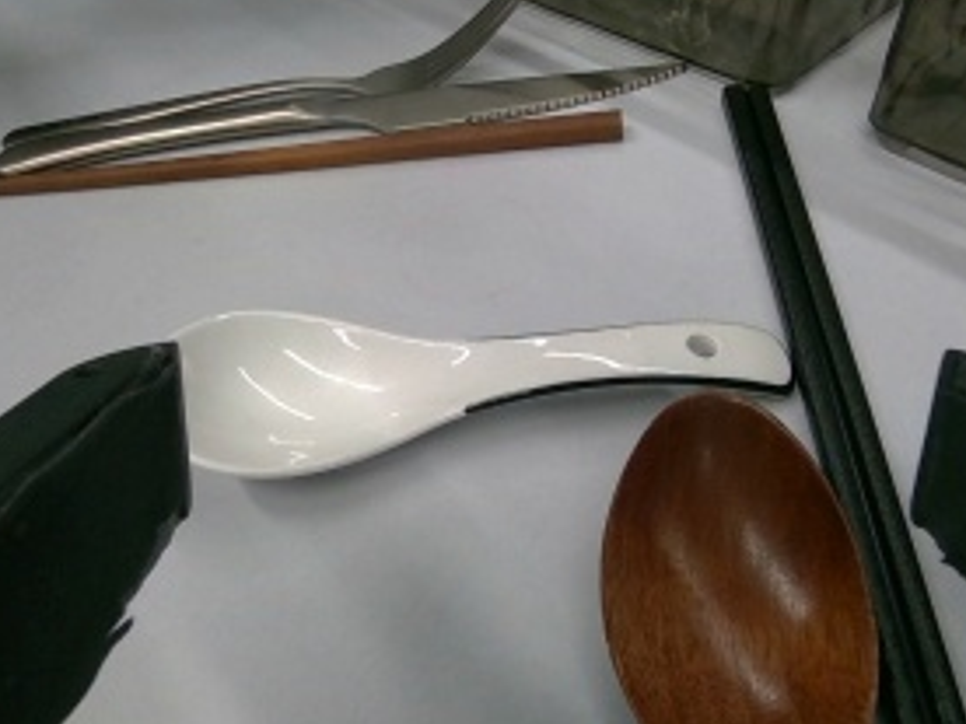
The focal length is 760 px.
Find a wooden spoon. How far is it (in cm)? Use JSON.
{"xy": [743, 648], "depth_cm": 12.0}
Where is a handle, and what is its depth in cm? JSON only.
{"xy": [666, 355], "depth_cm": 15.3}
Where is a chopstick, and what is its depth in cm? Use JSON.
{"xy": [887, 557], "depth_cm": 13.0}
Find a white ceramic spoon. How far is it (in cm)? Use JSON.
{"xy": [316, 389], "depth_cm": 16.1}
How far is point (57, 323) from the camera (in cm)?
20.6
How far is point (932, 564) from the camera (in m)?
0.131
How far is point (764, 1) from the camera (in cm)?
20.6
